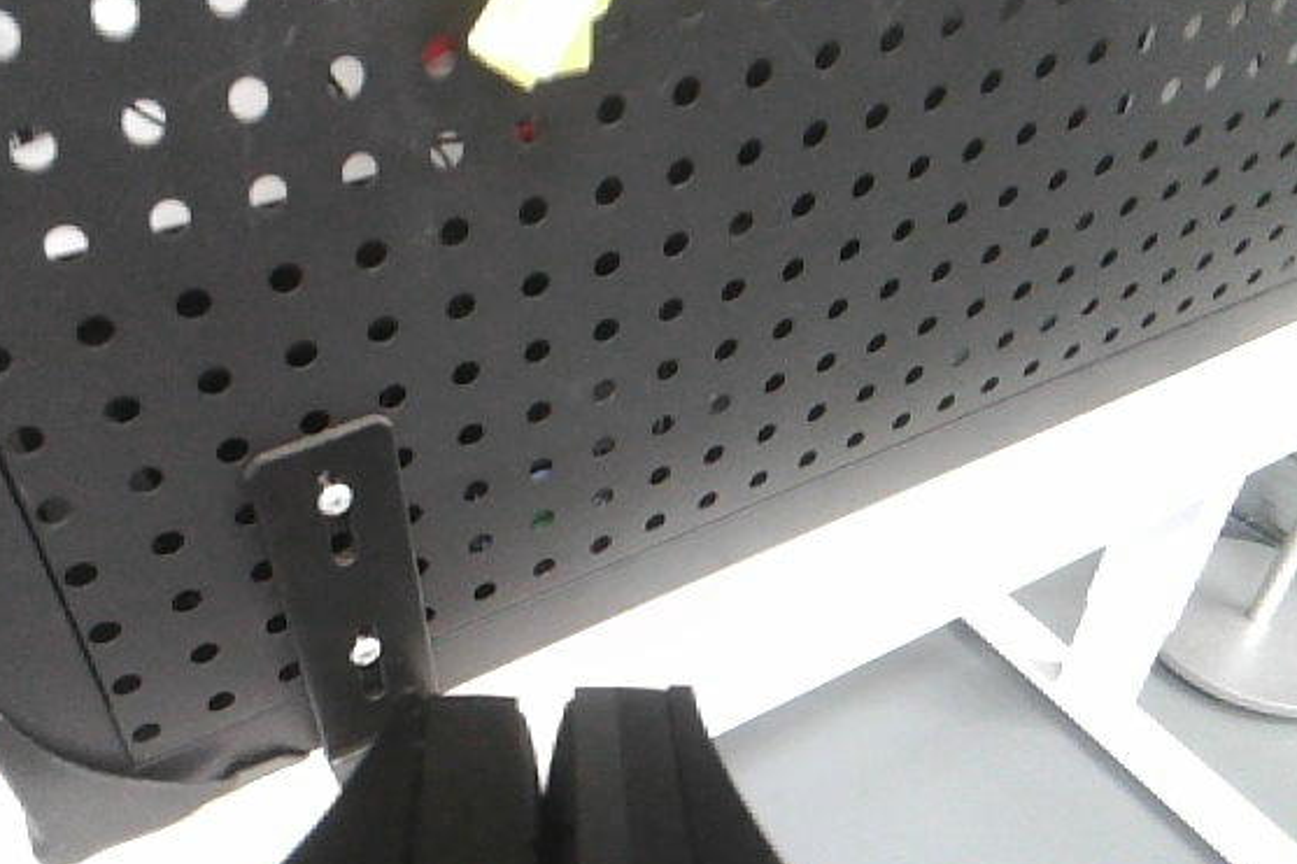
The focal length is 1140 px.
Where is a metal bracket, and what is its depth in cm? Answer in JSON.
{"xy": [357, 574], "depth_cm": 24.3}
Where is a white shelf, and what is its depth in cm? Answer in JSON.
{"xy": [944, 553], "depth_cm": 32.8}
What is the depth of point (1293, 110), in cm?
32.6
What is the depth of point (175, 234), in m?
0.187
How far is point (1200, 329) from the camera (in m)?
0.367
